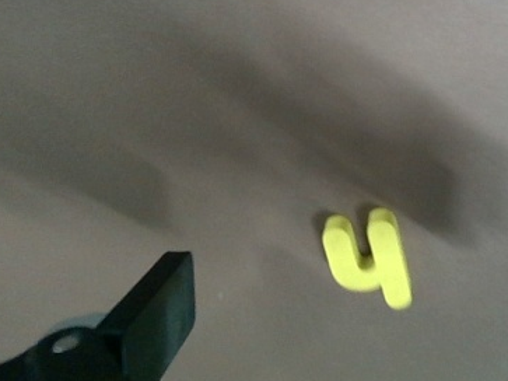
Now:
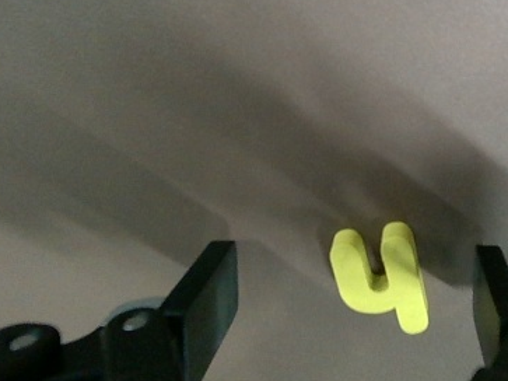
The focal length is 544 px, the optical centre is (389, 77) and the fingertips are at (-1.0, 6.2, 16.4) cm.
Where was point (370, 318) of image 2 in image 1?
[359, 295]
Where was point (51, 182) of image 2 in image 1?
[38, 162]
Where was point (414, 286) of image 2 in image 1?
[398, 265]
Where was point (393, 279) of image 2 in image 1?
[379, 259]
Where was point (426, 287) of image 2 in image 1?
[408, 266]
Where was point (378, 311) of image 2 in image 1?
[366, 289]
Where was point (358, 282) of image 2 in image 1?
[348, 262]
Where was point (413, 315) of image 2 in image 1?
[397, 292]
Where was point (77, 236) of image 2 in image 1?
[66, 211]
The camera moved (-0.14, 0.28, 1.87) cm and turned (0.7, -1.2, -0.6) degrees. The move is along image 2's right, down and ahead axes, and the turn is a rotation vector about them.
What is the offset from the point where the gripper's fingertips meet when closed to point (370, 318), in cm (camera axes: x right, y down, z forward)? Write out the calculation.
Same point in image 1: (359, 295)
Lens distortion: small
Corrected for the turn = (359, 295) rotated by (-0.7, 1.2, 0.6) degrees = (368, 302)
Disparity in y = 302 − 318 = -16 px
Pixels from centre = 302 − 77 = 225 px
Depth = (focal length × move down − pixels from centre × move ahead) / disparity = (544 × 0.28 − 225 × 1.87) / (-16) = (152.32 − 420.75) / (-16) = -268.43 / (-16) = 16.8 cm
Right of the camera = (x − centre x) × depth / focal length = (370 − 389) × 16.8 / 544 = -0.6 cm
Down from the camera = (y − centre y) × depth / focal length = (318 − 77) × 16.8 / 544 = 7.4 cm
Offset = (right, down, depth) − fingertips = (-0.6, 7.4, 16.8) − (-1.0, 6.2, 16.4) = (0.4, 1.2, 0.4) cm
If I closed now, would that point be between the fingertips? maybe
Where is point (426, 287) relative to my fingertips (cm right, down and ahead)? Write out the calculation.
Same point in image 1: (408, 266)
Lens distortion: small
Corrected for the turn = (408, 266) rotated by (-0.7, 1.2, 0.6) degrees = (417, 274)
Disparity in y = 274 − 287 = -13 px
Pixels from centre = 274 − 77 = 197 px
Depth = (focal length × move down − pixels from centre × move ahead) / disparity = (544 × 0.28 − 197 × 1.87) / (-13) = (152.32 − 368.39) / (-13) = -216.07 / (-13) = 16.6 cm
Right of the camera = (x − centre x) × depth / focal length = (426 − 389) × 16.6 / 544 = 1.1 cm
Down from the camera = (y − centre y) × depth / focal length = (287 − 77) × 16.6 / 544 = 6.4 cm
Offset = (right, down, depth) − fingertips = (1.1, 6.4, 16.6) − (-1.0, 6.2, 16.4) = (2.1, 0.2, 0.2) cm
If I closed now, would that point be between the fingertips? maybe
